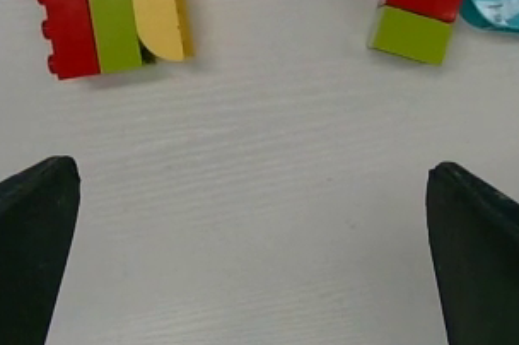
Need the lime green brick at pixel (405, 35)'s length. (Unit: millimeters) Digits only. 32
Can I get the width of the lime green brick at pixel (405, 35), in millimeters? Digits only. 19
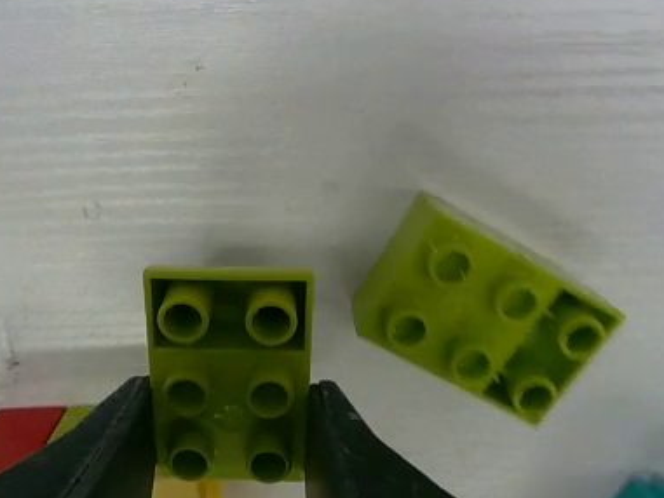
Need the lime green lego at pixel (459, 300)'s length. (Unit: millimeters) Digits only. 48
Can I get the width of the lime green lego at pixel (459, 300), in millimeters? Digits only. 31
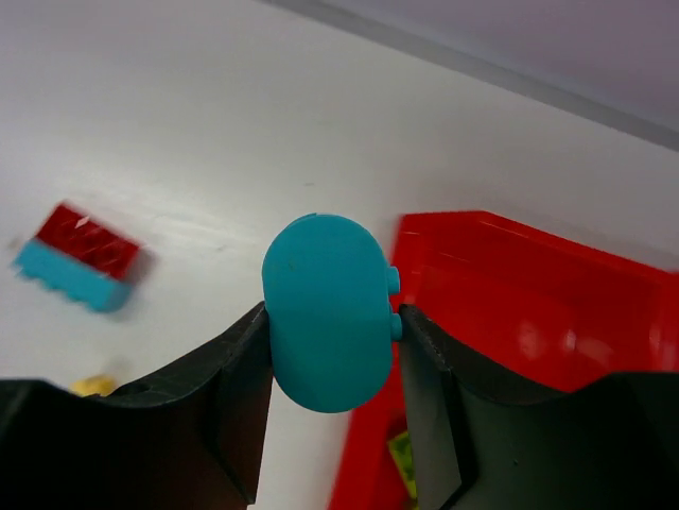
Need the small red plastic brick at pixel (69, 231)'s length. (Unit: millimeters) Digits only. 64
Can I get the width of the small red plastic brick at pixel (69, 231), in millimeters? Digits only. 27
